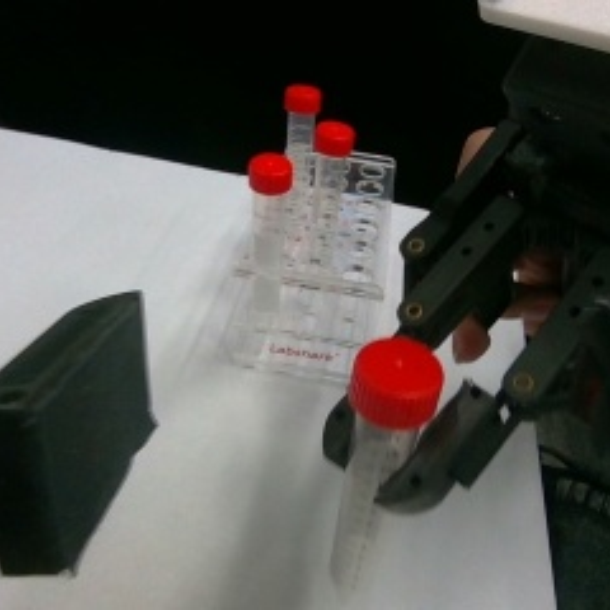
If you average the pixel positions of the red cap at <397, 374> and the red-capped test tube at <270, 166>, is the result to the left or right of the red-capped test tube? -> right
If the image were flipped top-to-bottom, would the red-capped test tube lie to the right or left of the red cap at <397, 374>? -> left
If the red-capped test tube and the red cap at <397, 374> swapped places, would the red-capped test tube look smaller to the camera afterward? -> no
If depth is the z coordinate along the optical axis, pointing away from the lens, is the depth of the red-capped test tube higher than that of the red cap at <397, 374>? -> yes
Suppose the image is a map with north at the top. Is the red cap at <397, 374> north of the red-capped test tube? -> no
